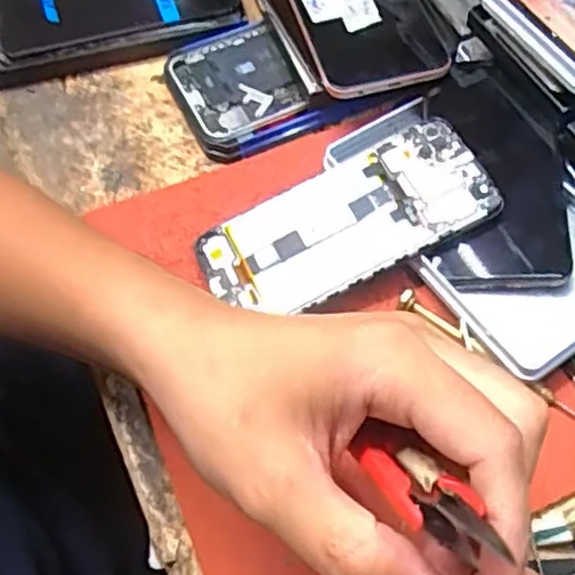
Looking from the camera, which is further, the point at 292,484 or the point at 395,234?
the point at 395,234

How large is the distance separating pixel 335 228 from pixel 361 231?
1.4 centimetres

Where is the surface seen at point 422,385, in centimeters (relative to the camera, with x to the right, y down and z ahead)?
(4.1, 2.9, 21.5)

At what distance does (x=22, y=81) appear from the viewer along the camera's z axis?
477 mm

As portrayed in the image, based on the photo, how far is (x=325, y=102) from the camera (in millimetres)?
447

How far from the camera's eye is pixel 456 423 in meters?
0.210

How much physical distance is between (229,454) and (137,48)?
339 mm

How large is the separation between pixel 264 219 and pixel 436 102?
140 mm

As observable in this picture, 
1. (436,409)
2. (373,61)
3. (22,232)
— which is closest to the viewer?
(436,409)

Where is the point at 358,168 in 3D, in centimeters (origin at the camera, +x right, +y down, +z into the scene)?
(4.1, -6.8, 40.5)

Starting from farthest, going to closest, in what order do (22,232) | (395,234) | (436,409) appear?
(395,234), (22,232), (436,409)

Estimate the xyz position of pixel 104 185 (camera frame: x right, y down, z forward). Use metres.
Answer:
(-0.109, -0.062, 0.445)

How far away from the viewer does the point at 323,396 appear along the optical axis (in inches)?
8.70

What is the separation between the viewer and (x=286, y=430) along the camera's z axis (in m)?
0.226

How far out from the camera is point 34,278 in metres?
0.298

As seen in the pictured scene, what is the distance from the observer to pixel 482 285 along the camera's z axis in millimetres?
375

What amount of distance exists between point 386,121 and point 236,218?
115 millimetres

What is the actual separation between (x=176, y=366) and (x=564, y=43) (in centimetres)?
28.6

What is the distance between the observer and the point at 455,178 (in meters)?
0.391

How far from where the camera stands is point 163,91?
475mm

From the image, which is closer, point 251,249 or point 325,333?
point 325,333

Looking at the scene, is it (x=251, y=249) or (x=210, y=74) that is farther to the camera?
(x=210, y=74)

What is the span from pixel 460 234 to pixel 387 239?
39 millimetres
